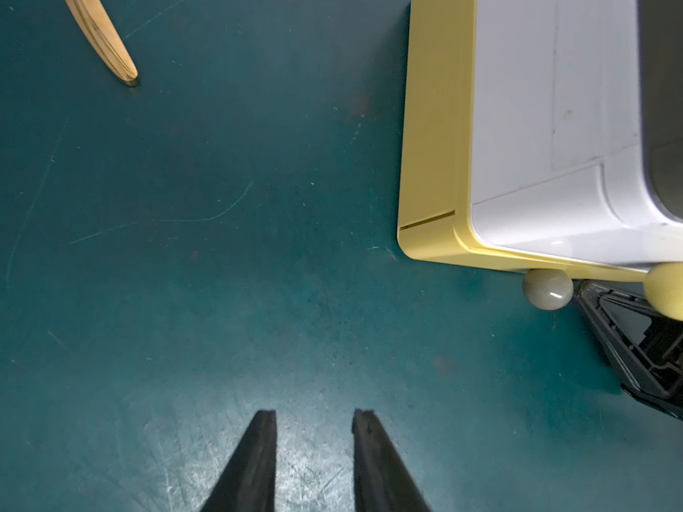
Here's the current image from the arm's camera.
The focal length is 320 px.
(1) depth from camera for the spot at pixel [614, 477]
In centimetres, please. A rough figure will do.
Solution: 28 cm
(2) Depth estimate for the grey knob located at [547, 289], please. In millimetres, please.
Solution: 230 mm
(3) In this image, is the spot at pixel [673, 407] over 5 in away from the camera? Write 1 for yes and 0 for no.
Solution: 1
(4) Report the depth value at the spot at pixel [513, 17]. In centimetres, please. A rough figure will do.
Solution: 15 cm
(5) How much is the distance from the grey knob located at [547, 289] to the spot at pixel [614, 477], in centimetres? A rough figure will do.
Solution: 18 cm
